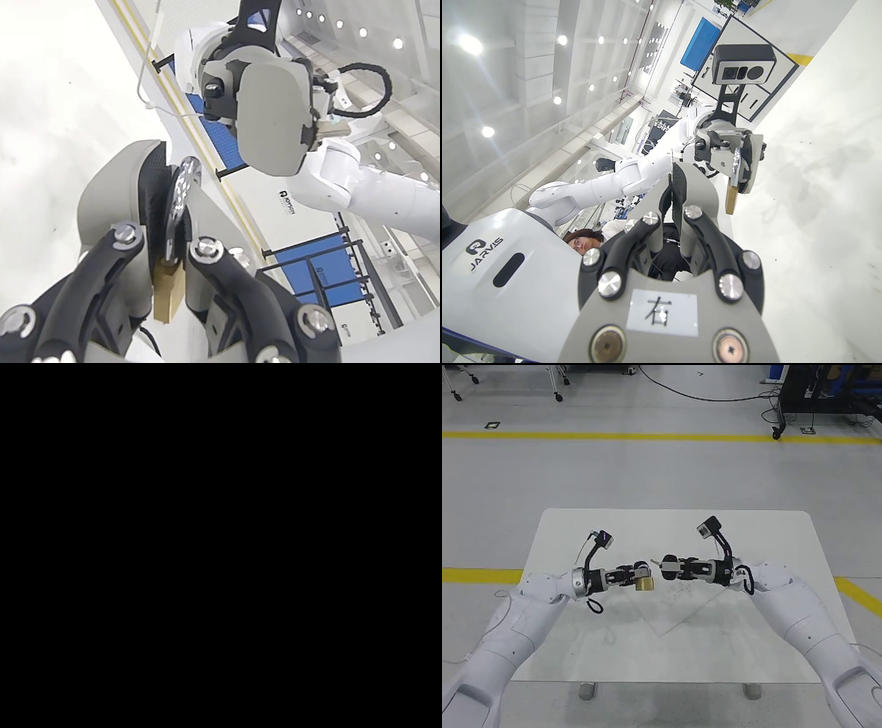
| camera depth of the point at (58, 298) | 6.8cm |
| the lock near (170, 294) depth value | 11.1cm |
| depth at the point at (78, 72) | 41.6cm |
